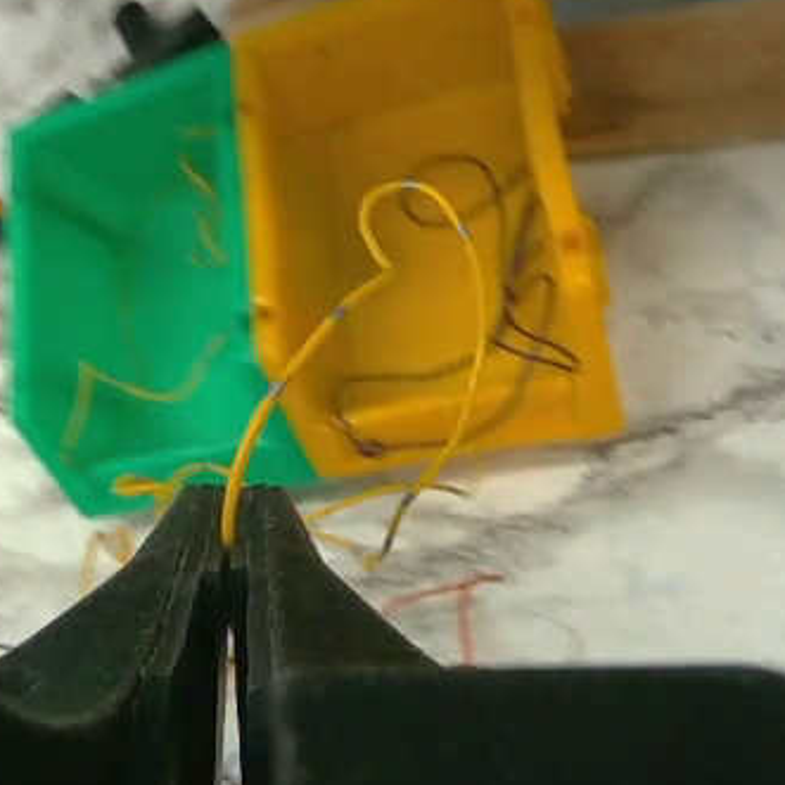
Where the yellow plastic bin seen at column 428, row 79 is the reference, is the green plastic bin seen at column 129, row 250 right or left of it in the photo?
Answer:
left
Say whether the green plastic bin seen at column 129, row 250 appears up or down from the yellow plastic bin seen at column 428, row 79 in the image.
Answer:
down
